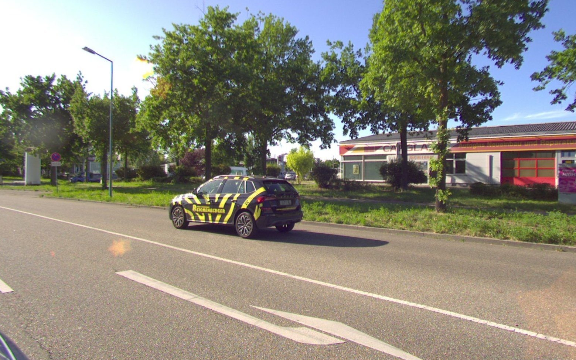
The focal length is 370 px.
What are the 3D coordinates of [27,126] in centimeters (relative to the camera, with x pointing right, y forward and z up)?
(-2210, 3180, 445)

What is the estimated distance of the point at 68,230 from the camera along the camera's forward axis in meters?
10.4

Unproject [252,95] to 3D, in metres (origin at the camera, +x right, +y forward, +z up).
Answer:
(-2.17, 22.83, 5.11)

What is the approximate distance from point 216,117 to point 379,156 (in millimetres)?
22042

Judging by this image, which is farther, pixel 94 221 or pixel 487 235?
pixel 94 221

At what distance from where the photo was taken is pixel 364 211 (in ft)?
43.2

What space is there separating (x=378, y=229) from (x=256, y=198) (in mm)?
3930

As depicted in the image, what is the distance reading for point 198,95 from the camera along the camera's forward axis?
55.2 ft

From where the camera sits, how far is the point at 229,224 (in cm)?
940

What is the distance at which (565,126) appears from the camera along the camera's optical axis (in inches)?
1075

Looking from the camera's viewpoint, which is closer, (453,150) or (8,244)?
(8,244)

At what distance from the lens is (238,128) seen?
1716 centimetres

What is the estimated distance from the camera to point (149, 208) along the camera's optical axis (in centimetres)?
1809

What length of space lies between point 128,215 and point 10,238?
6348 millimetres

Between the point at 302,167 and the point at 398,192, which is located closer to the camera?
the point at 398,192

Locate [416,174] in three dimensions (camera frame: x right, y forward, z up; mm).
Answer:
(7675, 21820, 311)

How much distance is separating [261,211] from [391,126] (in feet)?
47.0

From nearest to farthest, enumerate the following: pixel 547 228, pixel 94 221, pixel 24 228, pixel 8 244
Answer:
pixel 8 244 < pixel 547 228 < pixel 24 228 < pixel 94 221

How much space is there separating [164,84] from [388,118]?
1246cm

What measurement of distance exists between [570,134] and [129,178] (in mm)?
45740

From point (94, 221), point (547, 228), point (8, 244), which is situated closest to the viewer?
point (8, 244)

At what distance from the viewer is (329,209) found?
29.7 feet

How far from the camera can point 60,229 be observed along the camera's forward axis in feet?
35.4
